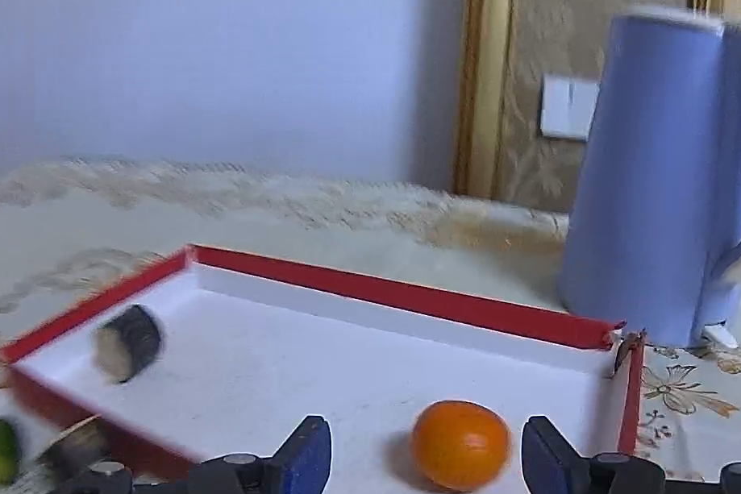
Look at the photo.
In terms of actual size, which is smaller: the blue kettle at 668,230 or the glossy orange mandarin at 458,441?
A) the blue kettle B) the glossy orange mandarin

B

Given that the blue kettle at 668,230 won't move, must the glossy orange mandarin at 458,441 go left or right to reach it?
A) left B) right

B

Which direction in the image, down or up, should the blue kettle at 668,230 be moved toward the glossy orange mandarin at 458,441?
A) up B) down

B

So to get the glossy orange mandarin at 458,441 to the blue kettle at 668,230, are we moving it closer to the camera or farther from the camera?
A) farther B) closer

A

